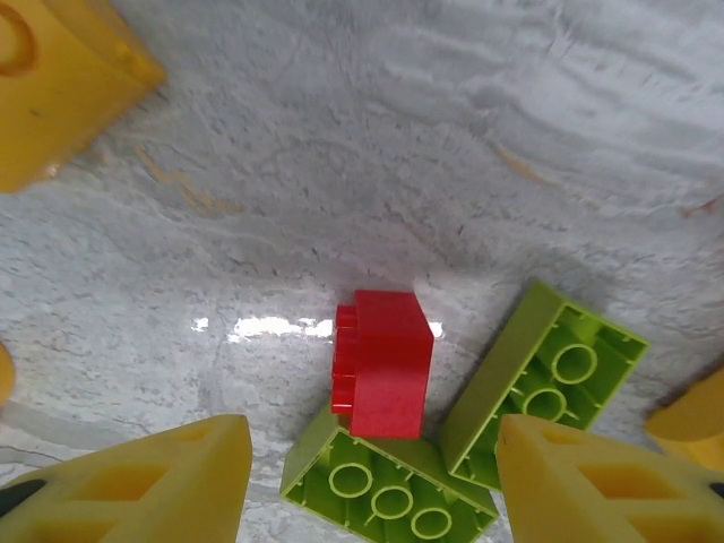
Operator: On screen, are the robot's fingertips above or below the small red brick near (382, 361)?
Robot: below
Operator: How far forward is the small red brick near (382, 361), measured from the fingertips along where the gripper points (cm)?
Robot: 2.2
